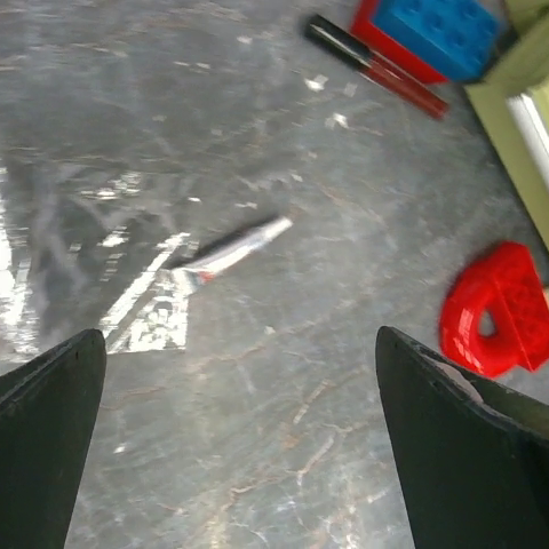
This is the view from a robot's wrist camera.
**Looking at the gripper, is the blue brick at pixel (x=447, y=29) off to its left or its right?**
right

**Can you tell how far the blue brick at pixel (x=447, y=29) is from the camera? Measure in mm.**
252 mm

